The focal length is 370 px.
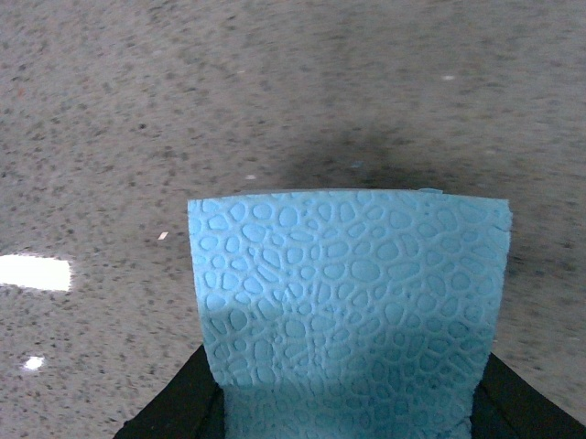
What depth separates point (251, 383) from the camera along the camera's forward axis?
68 mm

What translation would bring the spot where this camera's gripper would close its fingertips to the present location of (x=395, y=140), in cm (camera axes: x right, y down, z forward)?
(3.3, -5.6, 4.5)

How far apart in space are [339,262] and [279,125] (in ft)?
0.328

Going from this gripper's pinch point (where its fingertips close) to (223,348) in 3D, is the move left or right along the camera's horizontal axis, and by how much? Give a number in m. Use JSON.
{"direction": "left", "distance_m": 0.021}

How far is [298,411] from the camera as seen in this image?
6.9 cm

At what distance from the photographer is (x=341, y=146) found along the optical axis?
0.149m

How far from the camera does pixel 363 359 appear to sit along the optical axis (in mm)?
67

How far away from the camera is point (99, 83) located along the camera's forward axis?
162 millimetres

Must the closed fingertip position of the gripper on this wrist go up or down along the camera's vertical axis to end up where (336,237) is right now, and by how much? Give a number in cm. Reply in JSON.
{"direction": "up", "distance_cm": 2.0}

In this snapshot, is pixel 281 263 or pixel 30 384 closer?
pixel 281 263

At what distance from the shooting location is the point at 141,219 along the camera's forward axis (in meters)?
0.162

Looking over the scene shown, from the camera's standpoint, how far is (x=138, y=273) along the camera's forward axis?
0.164m

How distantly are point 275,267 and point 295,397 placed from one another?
26mm

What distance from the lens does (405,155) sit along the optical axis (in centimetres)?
14.5

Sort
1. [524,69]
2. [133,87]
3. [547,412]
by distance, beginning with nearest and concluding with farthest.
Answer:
[547,412], [524,69], [133,87]

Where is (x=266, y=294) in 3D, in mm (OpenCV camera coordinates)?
(-5, 13, 66)

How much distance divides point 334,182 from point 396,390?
9.5cm

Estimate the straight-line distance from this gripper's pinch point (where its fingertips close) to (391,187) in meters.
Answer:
0.067

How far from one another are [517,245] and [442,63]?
7.7 cm

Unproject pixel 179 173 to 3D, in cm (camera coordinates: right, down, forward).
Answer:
(-5.0, -2.2, 15.9)

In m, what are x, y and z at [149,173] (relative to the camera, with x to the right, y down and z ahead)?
(-0.064, -0.022, 0.161)

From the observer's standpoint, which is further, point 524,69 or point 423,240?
point 524,69

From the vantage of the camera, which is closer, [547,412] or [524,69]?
[547,412]

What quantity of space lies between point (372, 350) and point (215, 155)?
11.4 cm

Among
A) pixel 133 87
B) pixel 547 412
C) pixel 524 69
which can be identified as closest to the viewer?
pixel 547 412

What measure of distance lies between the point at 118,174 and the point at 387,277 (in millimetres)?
140

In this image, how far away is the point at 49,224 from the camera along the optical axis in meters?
0.169
